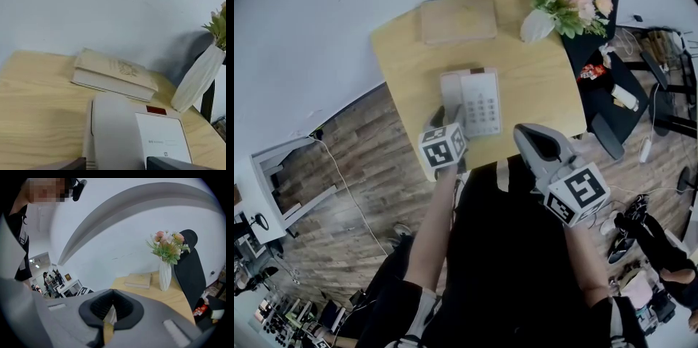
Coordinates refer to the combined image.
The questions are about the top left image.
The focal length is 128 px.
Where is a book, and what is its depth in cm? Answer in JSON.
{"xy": [110, 75], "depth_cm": 30.5}
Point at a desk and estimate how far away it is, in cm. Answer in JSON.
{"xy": [13, 128], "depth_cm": 16.9}
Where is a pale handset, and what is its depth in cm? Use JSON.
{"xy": [115, 144], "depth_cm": 8.9}
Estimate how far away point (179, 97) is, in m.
0.364
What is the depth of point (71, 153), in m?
0.181
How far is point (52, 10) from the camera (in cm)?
31.2
